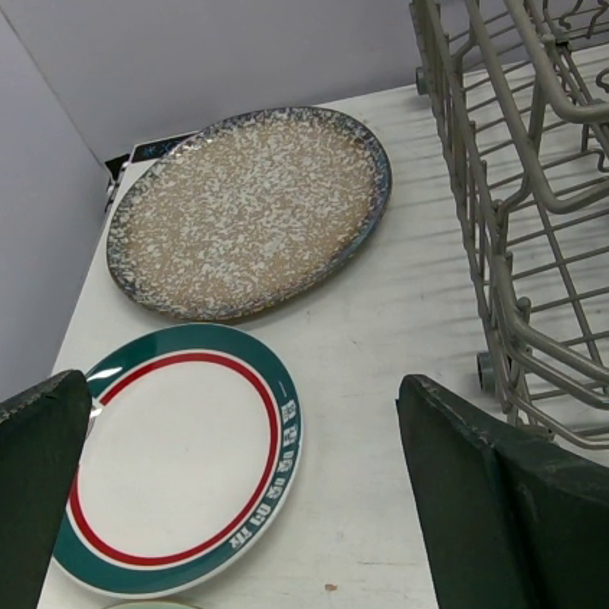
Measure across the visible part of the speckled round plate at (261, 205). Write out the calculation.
Actual size ≈ 26.9 cm
Opposite edges: (115, 279), (381, 146)
Size in pixels = √((381 - 115)² + (279 - 146)²) = 297 px
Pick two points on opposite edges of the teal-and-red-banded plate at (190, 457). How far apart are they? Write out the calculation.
Actual size ≈ 19.4 cm
Opposite edges: (159, 596), (211, 324)
Size in pixels = √((211 - 159)² + (596 - 324)²) = 277 px
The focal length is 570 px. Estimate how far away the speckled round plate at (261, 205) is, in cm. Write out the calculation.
Depth = focal length · actual size / size in pixels = 570 · 26.9 / 297 = 51.6 cm
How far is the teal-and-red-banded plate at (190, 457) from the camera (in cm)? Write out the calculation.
Depth = focal length · actual size / size in pixels = 570 · 19.4 / 277 = 39.9 cm
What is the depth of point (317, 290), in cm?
45.3
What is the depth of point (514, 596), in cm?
8.1
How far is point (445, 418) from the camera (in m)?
0.112
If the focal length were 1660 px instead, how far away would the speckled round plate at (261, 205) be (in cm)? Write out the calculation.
Depth = focal length · actual size / size in pixels = 1660 · 26.9 / 297 = 150.4 cm
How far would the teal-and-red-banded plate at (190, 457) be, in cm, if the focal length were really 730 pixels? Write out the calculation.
Depth = focal length · actual size / size in pixels = 730 · 19.4 / 277 = 51.1 cm
